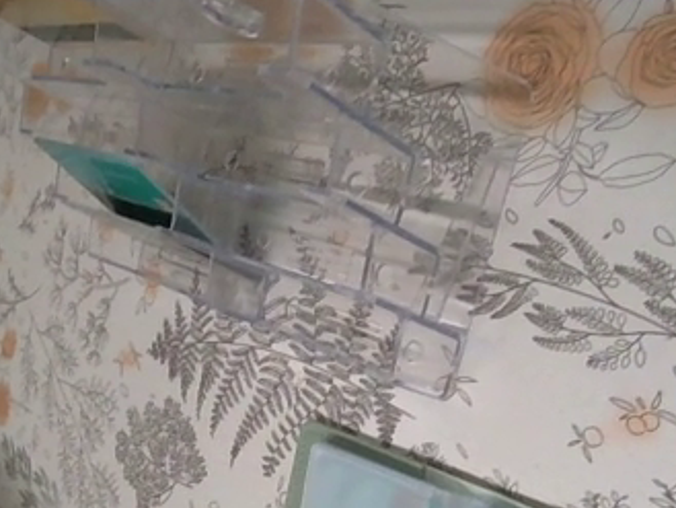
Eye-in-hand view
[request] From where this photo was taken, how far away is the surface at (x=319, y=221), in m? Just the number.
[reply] 0.315
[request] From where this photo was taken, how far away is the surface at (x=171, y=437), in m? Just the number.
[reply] 0.363
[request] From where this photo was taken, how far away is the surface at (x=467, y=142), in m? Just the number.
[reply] 0.272
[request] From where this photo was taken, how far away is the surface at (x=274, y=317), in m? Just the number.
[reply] 0.324
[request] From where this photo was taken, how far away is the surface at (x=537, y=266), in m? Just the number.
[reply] 0.247
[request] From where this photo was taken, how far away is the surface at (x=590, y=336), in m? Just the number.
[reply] 0.232
